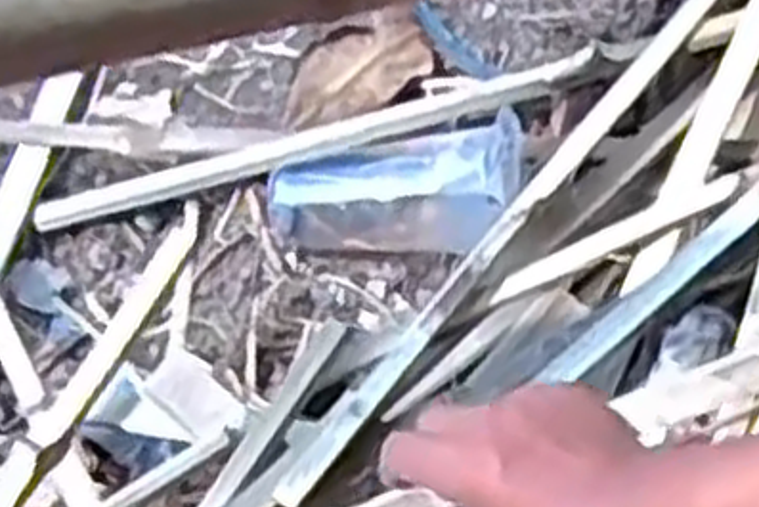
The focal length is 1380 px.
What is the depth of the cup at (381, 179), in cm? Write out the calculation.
Edges: (270, 224), (524, 167)
Actual size ≈ 16.5 cm
Size in the image = √((524 − 270)² + (224 − 167)²) = 260 px
Distance from the camera = focal length × actual size / size in the image = 1380 × 16.5 / 260 = 87.6 cm
